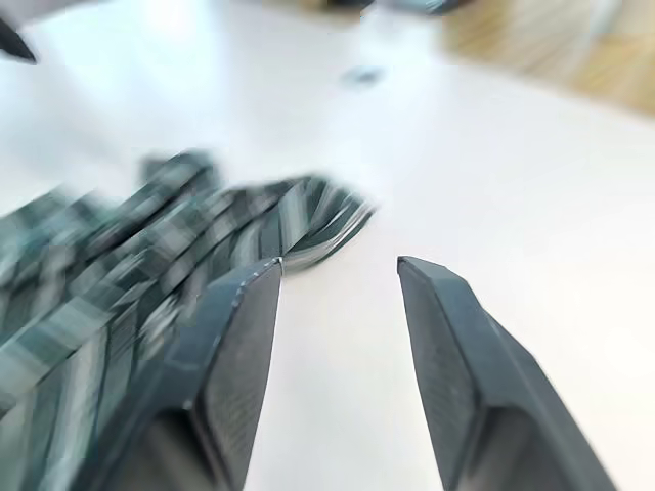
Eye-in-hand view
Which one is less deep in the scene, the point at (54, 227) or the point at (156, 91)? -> the point at (54, 227)
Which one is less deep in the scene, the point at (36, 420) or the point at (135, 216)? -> the point at (36, 420)
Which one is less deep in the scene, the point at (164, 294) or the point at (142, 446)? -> the point at (142, 446)
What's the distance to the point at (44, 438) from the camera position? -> around 17.8 centimetres
